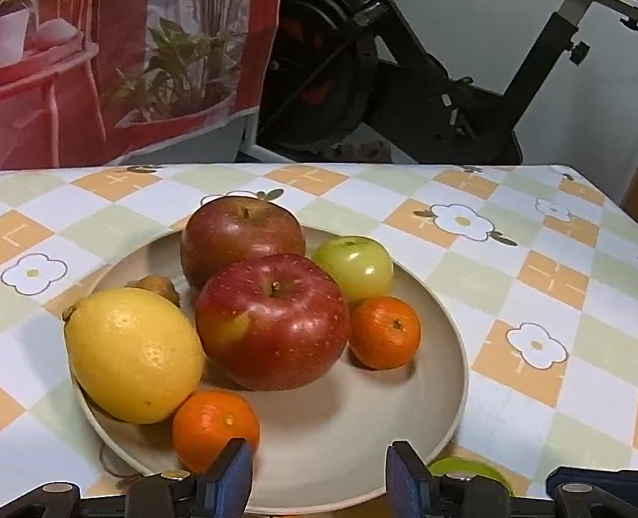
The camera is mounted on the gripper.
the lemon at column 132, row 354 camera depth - 200 mm.
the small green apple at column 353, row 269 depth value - 285 mm.
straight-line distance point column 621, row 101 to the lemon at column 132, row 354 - 1386 mm.
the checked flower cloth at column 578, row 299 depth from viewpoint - 369 mm.
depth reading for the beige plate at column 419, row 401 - 259 mm.
